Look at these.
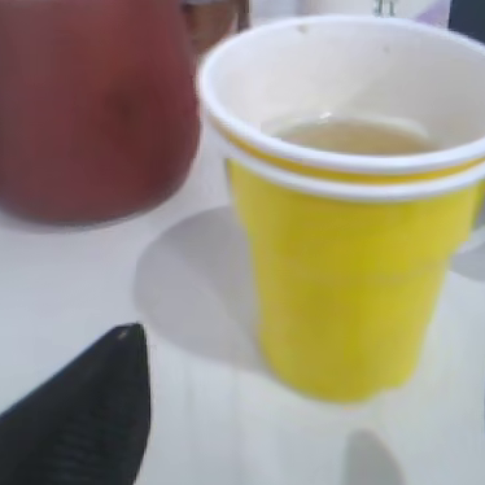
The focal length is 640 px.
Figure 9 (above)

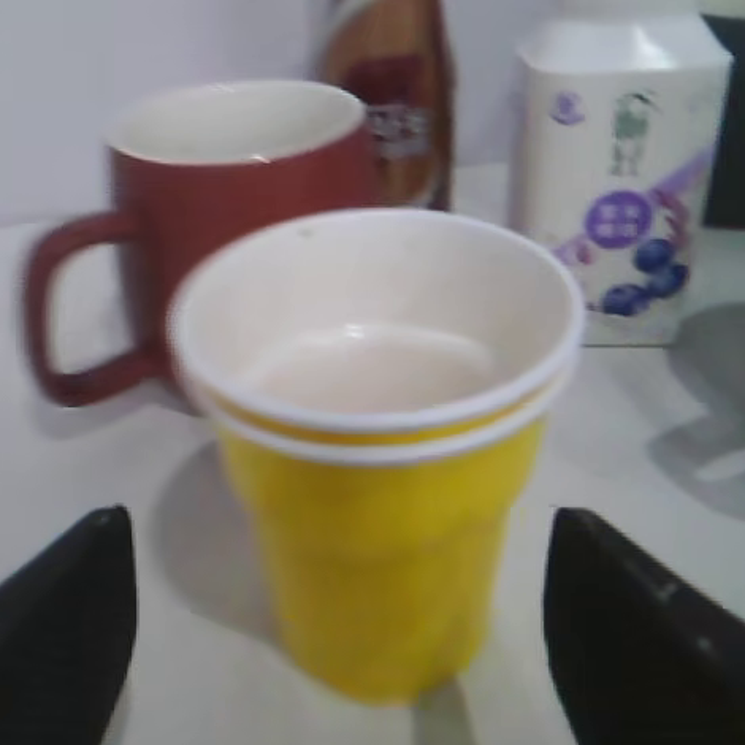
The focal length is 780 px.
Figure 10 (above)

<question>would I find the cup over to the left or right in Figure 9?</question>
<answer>right</answer>
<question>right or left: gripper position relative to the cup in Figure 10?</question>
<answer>right</answer>
